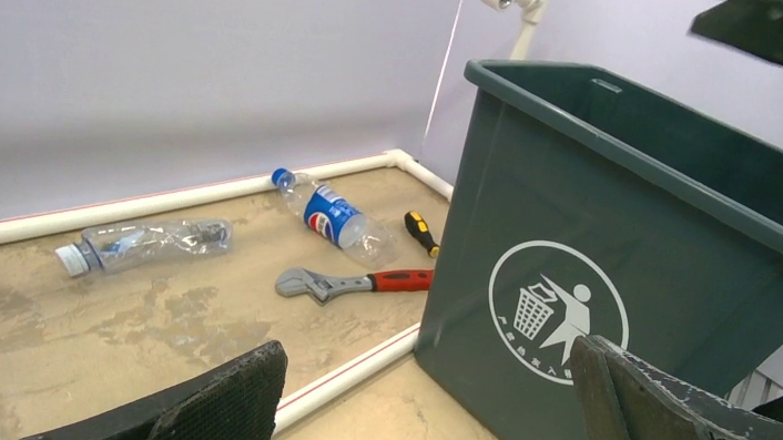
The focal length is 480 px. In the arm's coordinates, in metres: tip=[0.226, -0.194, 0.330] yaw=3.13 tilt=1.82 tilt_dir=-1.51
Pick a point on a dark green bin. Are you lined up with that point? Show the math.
Dark green bin: at (622, 201)
Where the gripper would land if it went straight down: below the image
Offset right in the image ≈ 0.126 m
Offset up in the image ≈ 0.188 m
Image right, in the arm's axes = (cos(yaw), sin(yaw)) = (cos(3.13), sin(3.13)) = (-1.000, 0.012)
Image up, in the arm's axes = (-sin(yaw), cos(yaw)) = (-0.012, -1.000)
Move = offset right · image right + offset up · image up = 0.126 · (-1.000, 0.012) + 0.188 · (-0.012, -1.000) = (-0.128, -0.186) m
Target = tip + move = (0.226, -0.194) + (-0.128, -0.186) = (0.098, -0.380) m
Distance to move = √((-0.128)² + (-0.186)²) = 0.226 m
Lined up (within 0.02 m)? 0.226 ≥ 0.02, so no
